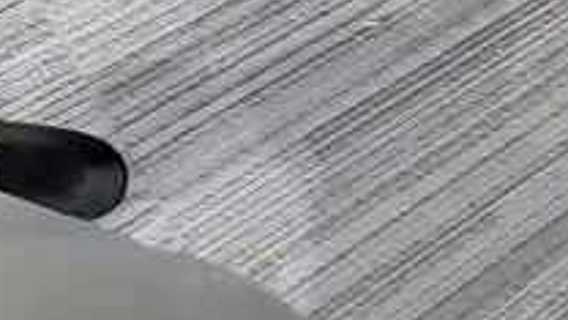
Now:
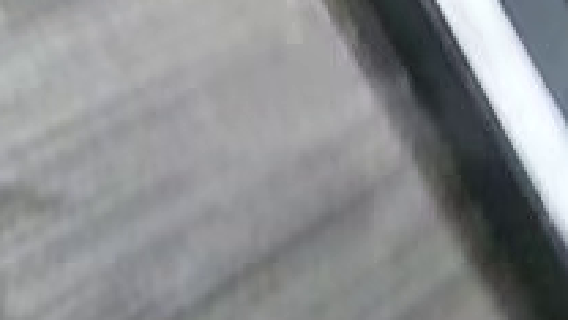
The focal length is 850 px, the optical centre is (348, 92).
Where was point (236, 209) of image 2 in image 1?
out of view
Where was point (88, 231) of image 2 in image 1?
out of view
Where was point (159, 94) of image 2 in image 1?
out of view
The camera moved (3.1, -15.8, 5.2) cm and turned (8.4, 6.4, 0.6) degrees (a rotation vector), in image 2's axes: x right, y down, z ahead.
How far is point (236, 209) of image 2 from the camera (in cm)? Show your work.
Match in image 1: out of view, so can't triangulate
Depth by eye ≈ 64.9 cm
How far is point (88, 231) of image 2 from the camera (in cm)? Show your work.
Match in image 1: out of view, so can't triangulate
Depth by eye ≈ 60.0 cm
